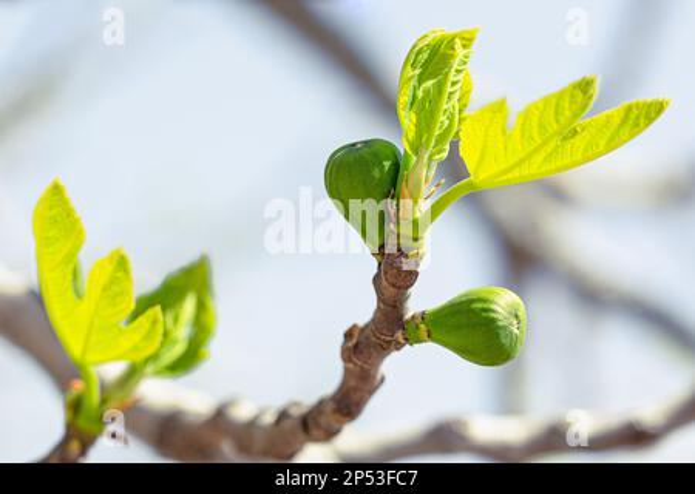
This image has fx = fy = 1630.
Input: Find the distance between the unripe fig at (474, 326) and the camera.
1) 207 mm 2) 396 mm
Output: 2
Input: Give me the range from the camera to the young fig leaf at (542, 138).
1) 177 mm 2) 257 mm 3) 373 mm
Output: 3
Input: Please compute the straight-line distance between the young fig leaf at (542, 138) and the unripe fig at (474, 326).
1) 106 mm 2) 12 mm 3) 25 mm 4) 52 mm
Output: 4
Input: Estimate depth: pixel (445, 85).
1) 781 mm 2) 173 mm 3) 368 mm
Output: 3
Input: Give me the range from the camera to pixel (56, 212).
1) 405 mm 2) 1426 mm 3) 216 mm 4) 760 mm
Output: 1
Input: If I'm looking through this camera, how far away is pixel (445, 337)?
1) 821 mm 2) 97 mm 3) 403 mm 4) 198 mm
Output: 3
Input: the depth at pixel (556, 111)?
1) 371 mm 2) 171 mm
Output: 1
